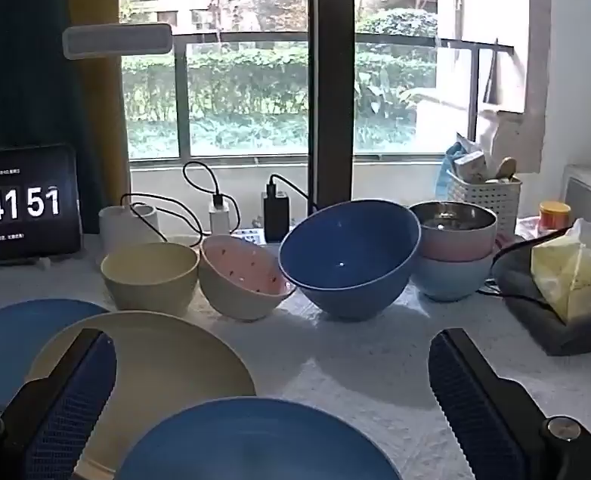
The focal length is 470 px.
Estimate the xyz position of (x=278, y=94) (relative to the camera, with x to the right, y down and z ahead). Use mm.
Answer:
(-78, -690, 2145)

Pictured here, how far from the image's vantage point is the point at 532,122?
2.188 meters

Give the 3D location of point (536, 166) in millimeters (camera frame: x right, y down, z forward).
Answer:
(1327, -377, 2284)

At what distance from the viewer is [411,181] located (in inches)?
91.63

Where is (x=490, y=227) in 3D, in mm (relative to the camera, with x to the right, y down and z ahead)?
(228, -12, 510)

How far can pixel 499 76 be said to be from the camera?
2.233 meters

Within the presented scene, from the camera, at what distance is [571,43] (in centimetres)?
201.3

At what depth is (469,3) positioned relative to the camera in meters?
2.044

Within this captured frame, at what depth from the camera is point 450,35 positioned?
6.972 feet

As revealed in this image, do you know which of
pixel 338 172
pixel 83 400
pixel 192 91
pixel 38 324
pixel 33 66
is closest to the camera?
pixel 83 400

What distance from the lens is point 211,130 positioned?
7.225 ft

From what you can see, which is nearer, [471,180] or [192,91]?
[471,180]

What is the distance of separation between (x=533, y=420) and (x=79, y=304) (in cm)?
51.8

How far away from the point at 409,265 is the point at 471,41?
2114 mm

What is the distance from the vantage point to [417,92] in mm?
2278

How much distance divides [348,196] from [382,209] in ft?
0.918

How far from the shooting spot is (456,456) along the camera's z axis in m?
0.332

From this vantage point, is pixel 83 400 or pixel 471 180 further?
pixel 471 180

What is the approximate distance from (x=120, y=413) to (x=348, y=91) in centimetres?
63.6

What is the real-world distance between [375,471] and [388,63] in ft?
7.215

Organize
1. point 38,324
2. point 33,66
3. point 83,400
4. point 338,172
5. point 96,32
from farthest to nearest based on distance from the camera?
point 338,172
point 33,66
point 96,32
point 38,324
point 83,400

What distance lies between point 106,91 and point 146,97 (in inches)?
62.69

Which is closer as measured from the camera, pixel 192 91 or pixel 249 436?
pixel 249 436
